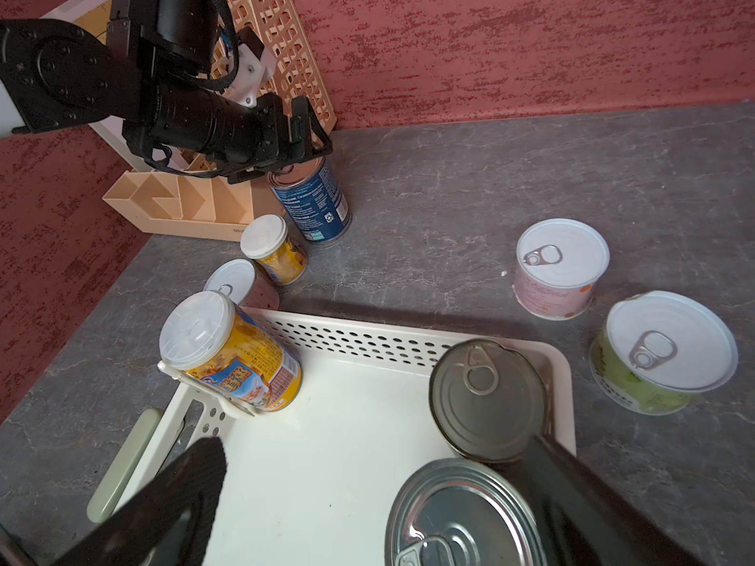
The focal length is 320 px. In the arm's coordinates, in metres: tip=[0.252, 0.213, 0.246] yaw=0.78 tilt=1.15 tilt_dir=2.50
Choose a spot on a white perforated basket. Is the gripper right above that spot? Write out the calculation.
White perforated basket: pixel (321, 460)
Going straight down, the gripper lands at: (437, 501)
Offset right in the picture ≈ -0.126 m
Offset up in the picture ≈ 0.042 m
Picture right, in the arm's axes = (cos(yaw), sin(yaw)) = (cos(0.78), sin(0.78)) = (0.711, 0.703)
Picture up, in the arm's axes = (-sin(yaw), cos(yaw)) = (-0.703, 0.711)
Move = offset right × picture right + offset up × picture up = -0.126 × (0.711, 0.703) + 0.042 × (-0.703, 0.711) = (-0.119, -0.059) m
New position = tip + move = (0.252, 0.213) + (-0.119, -0.059) = (0.133, 0.154) m
Distance to move = √((-0.119)² + (-0.059)²) = 0.133 m
Lined up (within 0.02 m)? 0.133 ≥ 0.02, so no
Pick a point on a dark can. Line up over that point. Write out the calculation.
Dark can: pixel (305, 186)
Going straight down, the gripper lands at: (437, 501)
Offset right in the picture ≈ -0.130 m
Offset up in the picture ≈ 0.315 m
Picture right, in the arm's axes = (cos(yaw), sin(yaw)) = (cos(0.78), sin(0.78)) = (0.711, 0.703)
Picture up, in the arm's axes = (-sin(yaw), cos(yaw)) = (-0.703, 0.711)
Move = offset right × picture right + offset up × picture up = -0.130 × (0.711, 0.703) + 0.315 × (-0.703, 0.711) = (-0.314, 0.133) m
New position = tip + move = (0.252, 0.213) + (-0.314, 0.133) = (-0.062, 0.346) m
Distance to move = √((-0.314)² + 0.133²) = 0.341 m
Already lined up (within 0.02 m)? 0.341 ≥ 0.02, so no
